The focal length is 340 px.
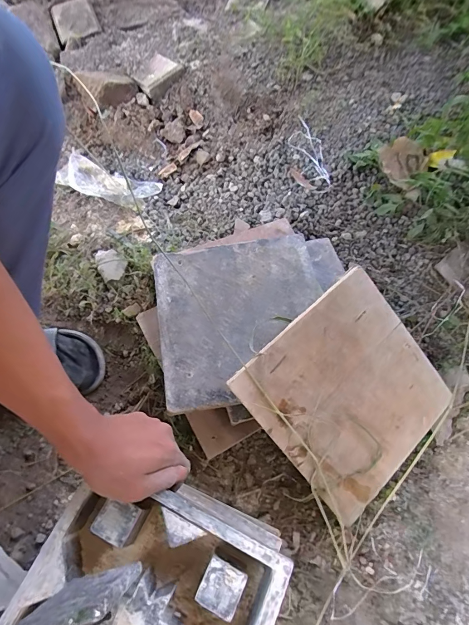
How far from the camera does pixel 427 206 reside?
619 mm

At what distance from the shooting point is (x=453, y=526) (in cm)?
45.2

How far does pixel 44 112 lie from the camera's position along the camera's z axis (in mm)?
294

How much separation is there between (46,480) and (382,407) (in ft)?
1.59

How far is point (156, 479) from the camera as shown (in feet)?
1.13

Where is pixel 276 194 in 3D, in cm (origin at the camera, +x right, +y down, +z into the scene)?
(8.2, -23.0, 66.1)

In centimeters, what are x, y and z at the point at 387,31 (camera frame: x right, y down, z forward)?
(34.9, -64.4, 77.6)

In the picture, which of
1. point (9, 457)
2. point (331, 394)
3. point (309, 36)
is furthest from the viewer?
point (309, 36)

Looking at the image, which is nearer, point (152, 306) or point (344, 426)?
point (344, 426)

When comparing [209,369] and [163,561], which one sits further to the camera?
[209,369]

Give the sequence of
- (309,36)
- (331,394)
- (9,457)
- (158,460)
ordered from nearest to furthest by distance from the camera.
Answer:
(158,460)
(331,394)
(9,457)
(309,36)

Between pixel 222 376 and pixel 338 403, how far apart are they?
15.8 centimetres

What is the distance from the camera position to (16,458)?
1.621 feet

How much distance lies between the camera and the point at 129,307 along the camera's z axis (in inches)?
22.50

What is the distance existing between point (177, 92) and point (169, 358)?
65.0 cm

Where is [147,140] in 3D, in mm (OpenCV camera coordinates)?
(-194, -382, 753)

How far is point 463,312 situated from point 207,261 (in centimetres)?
42.4

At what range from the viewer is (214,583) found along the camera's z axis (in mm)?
320

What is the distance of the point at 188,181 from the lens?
2.305ft

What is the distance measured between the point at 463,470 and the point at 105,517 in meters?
0.47

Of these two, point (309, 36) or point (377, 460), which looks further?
point (309, 36)

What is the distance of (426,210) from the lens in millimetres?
618

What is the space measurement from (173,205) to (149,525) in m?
0.55
